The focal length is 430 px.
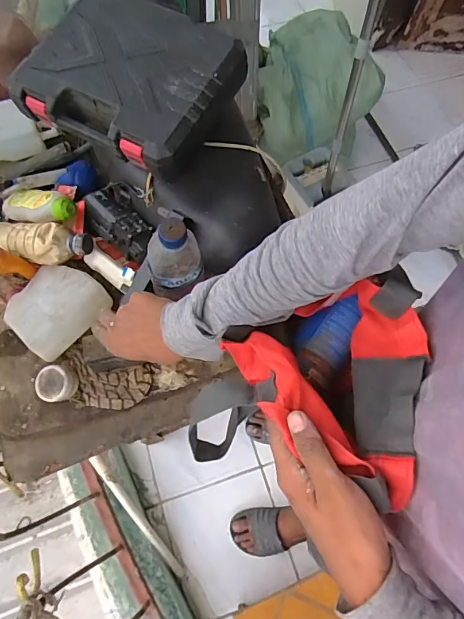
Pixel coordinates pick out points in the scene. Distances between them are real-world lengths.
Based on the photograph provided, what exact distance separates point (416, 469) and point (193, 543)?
1061 millimetres

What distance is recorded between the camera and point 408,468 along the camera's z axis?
13.79 inches

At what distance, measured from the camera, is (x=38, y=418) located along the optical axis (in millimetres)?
604

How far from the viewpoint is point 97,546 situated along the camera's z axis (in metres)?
1.116

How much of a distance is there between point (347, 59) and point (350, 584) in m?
1.471

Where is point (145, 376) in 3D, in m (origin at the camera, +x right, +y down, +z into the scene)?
(-0.127, 0.094, 0.624)

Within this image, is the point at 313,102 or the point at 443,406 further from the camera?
the point at 313,102

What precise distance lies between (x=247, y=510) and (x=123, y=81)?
1092mm

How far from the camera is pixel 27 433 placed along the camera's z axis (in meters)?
0.600

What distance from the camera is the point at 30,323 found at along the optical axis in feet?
1.903

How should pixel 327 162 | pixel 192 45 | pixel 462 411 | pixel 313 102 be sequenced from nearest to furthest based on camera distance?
pixel 462 411 → pixel 192 45 → pixel 327 162 → pixel 313 102

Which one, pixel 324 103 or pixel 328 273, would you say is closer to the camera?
pixel 328 273

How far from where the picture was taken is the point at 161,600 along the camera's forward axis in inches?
41.96

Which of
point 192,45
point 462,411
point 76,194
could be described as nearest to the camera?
point 462,411

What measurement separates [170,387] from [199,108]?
39.9 centimetres

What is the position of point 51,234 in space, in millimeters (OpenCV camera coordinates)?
(-265, -112, 613)

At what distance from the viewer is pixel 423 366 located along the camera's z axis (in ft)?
1.290

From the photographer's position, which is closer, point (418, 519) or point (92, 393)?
point (418, 519)

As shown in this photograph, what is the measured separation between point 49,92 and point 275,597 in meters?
1.169

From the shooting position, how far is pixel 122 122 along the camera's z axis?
56.5 cm

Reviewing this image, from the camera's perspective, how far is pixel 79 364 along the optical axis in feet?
2.010

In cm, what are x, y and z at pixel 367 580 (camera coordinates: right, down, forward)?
(9.0, 17.9, 30.5)

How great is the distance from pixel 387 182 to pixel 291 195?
0.941 meters
